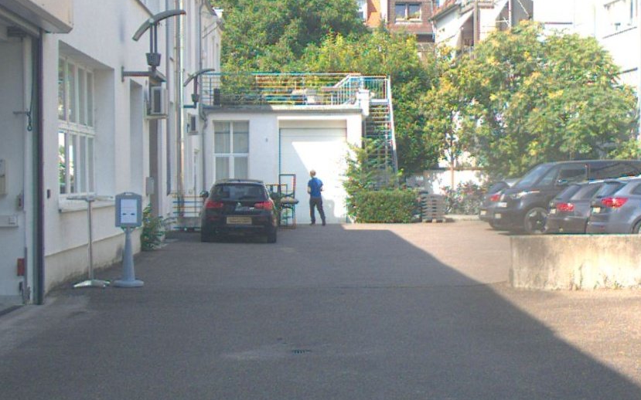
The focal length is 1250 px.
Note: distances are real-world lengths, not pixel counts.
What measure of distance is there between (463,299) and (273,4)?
200ft

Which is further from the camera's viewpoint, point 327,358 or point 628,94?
point 628,94

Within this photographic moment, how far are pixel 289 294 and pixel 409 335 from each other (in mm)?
3815

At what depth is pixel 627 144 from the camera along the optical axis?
4819cm

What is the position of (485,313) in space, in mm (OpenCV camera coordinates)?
(1840, 1202, 13834)

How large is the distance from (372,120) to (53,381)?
151 feet

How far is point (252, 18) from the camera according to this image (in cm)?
7490

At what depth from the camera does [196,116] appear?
42.5 m

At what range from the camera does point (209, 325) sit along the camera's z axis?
1360cm

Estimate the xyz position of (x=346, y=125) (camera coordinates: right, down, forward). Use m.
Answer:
(0.95, -2.60, 45.42)

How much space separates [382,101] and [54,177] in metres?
37.8

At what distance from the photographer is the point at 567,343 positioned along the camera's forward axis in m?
11.4

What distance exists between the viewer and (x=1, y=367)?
1094 centimetres

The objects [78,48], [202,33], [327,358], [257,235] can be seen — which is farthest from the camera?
[202,33]

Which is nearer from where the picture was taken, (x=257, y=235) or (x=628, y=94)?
(x=257, y=235)

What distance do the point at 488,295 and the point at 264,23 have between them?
59269mm

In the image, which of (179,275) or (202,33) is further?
(202,33)

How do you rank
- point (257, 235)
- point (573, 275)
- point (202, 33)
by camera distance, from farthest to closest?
point (202, 33) → point (257, 235) → point (573, 275)

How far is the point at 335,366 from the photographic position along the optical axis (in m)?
10.6

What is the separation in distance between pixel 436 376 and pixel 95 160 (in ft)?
41.0

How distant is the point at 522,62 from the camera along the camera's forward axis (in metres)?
50.8

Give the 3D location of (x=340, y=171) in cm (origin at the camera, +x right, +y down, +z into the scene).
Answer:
(74, -97, 4551)

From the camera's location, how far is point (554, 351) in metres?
10.8
